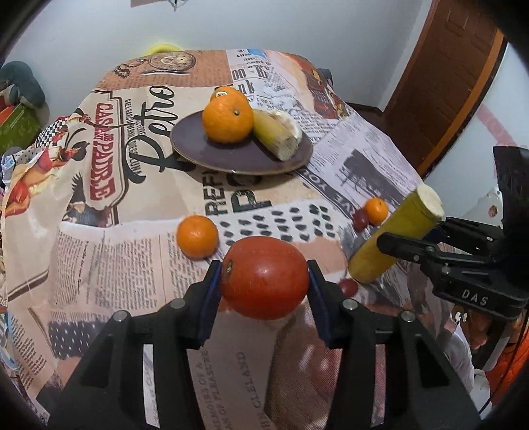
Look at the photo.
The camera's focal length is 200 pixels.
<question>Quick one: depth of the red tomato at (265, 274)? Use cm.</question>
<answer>9.0 cm</answer>
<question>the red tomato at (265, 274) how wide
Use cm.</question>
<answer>4.4 cm</answer>
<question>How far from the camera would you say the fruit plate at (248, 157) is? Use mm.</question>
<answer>247 mm</answer>
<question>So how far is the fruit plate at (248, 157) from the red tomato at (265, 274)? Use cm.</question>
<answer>18.5 cm</answer>
